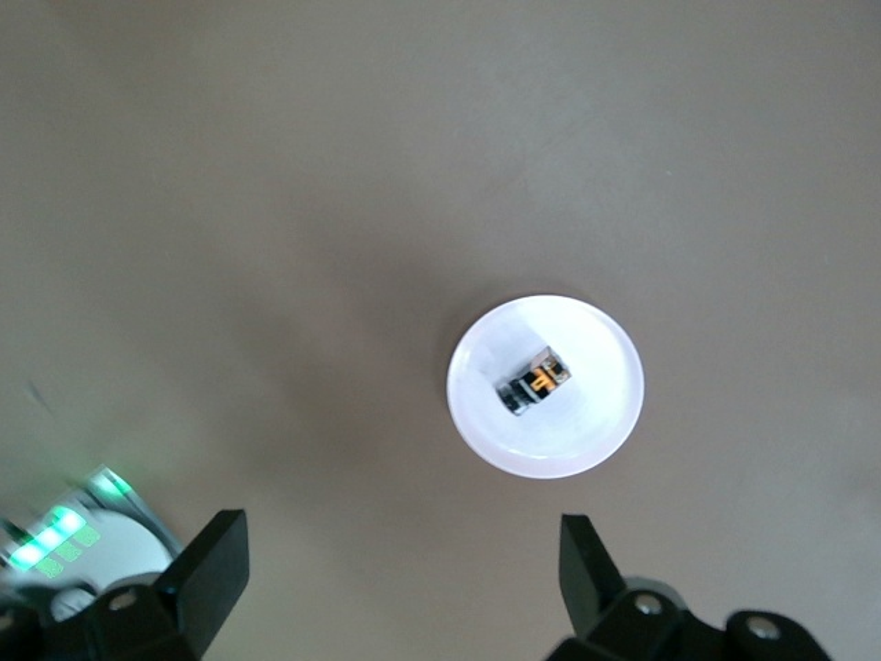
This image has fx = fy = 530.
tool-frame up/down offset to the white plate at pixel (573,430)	down 3.1 inches
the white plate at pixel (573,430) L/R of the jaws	right
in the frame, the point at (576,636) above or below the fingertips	below
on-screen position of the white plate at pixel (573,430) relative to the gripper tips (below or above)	above
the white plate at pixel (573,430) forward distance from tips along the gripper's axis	14.1 inches
